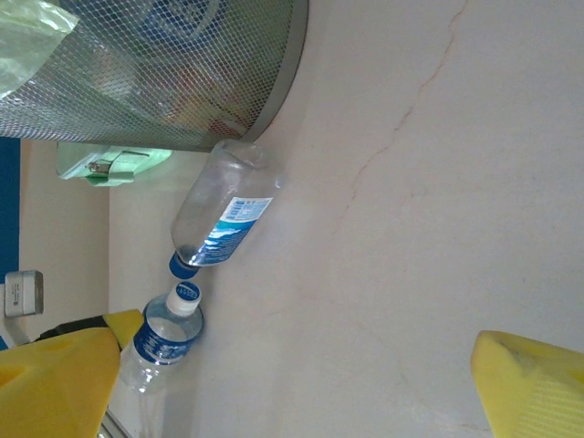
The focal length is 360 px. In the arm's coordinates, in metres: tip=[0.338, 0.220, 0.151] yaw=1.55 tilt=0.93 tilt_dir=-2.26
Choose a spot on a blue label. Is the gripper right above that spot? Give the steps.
Blue label: at (242, 212)
Going straight down, the gripper lands at: (484, 293)
Error right in the image ≈ -0.172 m
Error up in the image ≈ 0.049 m
Image right, in the arm's axes = (cos(yaw), sin(yaw)) = (cos(1.55), sin(1.55)) = (0.021, 1.000)
Image up, in the arm's axes = (-sin(yaw), cos(yaw)) = (-1.000, 0.021)
Move = error right × image right + error up × image up = -0.172 × (0.021, 1.000) + 0.049 × (-1.000, 0.021) = (-0.053, -0.171) m
Goal = tip + move = (0.338, 0.220) + (-0.053, -0.171) = (0.285, 0.049) m
Length of the move = √((-0.053)² + (-0.171)²) = 0.179 m
Lined up (within 0.02 m)? 0.179 ≥ 0.02, so no
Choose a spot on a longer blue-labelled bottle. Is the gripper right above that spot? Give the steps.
Longer blue-labelled bottle: at (238, 182)
Going straight down, the gripper lands at: (484, 293)
Error right in the image ≈ -0.160 m
Error up in the image ≈ 0.071 m
Image right, in the arm's axes = (cos(yaw), sin(yaw)) = (cos(1.55), sin(1.55)) = (0.021, 1.000)
Image up, in the arm's axes = (-sin(yaw), cos(yaw)) = (-1.000, 0.021)
Move = error right × image right + error up × image up = -0.160 × (0.021, 1.000) + 0.071 × (-1.000, 0.021) = (-0.074, -0.159) m
Goal = tip + move = (0.338, 0.220) + (-0.074, -0.159) = (0.264, 0.061) m
Length of the move = √((-0.074)² + (-0.159)²) = 0.175 m
Lined up (within 0.02 m)? 0.175 ≥ 0.02, so no
